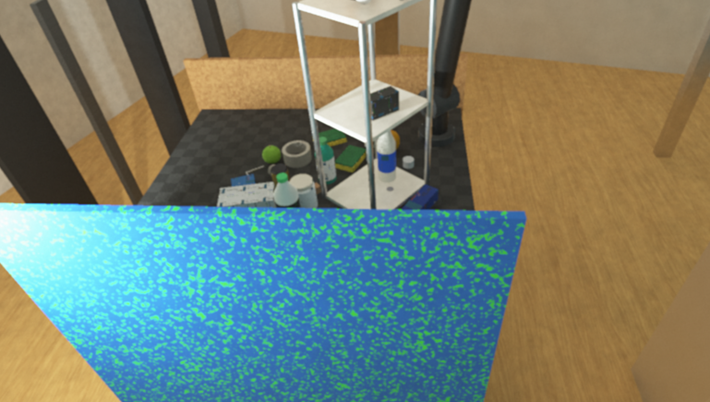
- Need to know if the spot at pixel <297, 91> is further from the camera than the bottle at <327, 161>. Answer yes or no.
- yes
- Which of these two is further from the camera: the box at <384, 102>, the sponge at <333, 137>?
- the sponge
- From this vantage point, how far off is the spot at pixel <302, 62>?
- 1.20 meters
- Is the spot at pixel <481, 252> more in the foreground than the spot at pixel <284, 154>? Answer yes or no.
- yes
- I'd like the distance from the camera to the spot at pixel <158, 263>.
- 1.01 meters
- Can you measure the spot at pixel <481, 252> to the bottle at <327, 161>?
- 0.74 meters
- Report the depth value at the spot at pixel <268, 161>.
- 1.65 meters
